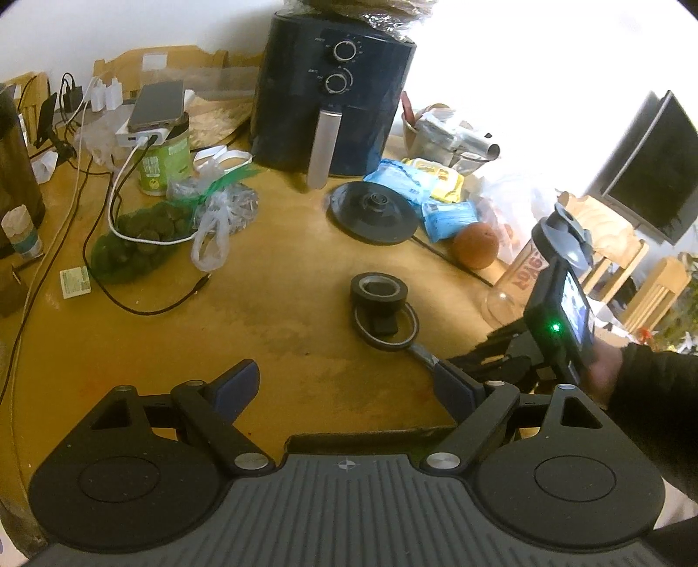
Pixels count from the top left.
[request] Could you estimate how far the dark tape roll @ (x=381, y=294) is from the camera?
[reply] 405 mm.
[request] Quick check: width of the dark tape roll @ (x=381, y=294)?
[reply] 70 mm.
